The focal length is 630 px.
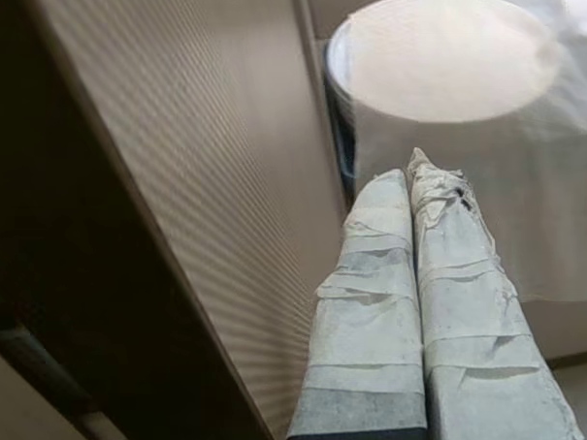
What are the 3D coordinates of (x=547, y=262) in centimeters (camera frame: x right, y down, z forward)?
(30.1, 5.1, 71.0)

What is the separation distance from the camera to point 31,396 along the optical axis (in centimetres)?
82.9

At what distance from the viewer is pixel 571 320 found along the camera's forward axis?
82.2 cm

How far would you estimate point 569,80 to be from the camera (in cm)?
63.2

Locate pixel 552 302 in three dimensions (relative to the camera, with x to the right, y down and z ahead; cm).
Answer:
(34.0, 11.0, 78.7)

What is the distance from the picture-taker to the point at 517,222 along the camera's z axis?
2.191 ft

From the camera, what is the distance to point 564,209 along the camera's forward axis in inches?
25.75

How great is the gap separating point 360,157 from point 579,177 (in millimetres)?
233

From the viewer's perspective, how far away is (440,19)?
0.734 m

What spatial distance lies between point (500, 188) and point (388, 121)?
0.139m

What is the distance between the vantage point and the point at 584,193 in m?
0.640

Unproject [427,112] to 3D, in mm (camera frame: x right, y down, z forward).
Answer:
(136, -108, 622)

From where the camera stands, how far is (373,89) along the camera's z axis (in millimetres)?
652

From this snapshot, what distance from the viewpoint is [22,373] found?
795 millimetres
